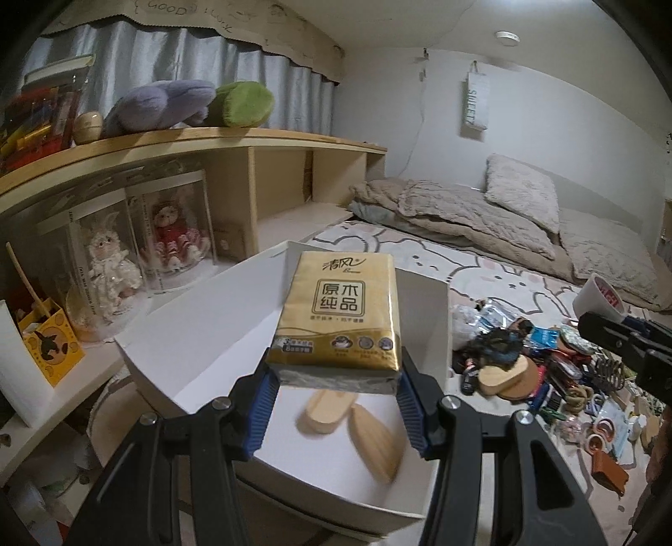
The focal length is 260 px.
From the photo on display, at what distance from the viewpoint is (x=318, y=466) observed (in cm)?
21.1

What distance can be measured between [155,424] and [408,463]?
0.207 metres

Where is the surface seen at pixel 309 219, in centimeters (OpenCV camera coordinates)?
(-8.3, -23.8, 87.2)

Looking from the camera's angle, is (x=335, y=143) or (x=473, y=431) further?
(x=335, y=143)

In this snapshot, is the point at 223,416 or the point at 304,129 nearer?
the point at 223,416

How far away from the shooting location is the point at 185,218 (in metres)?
0.461

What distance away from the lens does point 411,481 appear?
0.150 metres

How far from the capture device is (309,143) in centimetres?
58.0

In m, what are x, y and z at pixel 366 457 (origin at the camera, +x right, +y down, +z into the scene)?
(0.033, 0.171, 0.221)

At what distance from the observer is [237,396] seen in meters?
0.083

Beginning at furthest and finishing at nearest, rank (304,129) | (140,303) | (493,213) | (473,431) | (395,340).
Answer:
(304,129), (493,213), (140,303), (395,340), (473,431)

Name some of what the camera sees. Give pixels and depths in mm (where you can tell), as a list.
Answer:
- tape roll [599, 294]
- wooden shelf [261, 177]
- gold tissue pack [338, 313]: 111 mm
- open white box [424, 311]: 366 mm

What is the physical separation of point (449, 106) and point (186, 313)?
1403 mm

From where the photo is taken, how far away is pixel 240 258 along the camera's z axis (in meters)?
0.537

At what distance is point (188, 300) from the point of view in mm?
246

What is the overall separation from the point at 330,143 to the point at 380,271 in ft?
2.266

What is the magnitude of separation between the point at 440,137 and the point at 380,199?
0.585 meters

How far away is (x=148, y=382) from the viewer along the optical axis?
14.8 centimetres
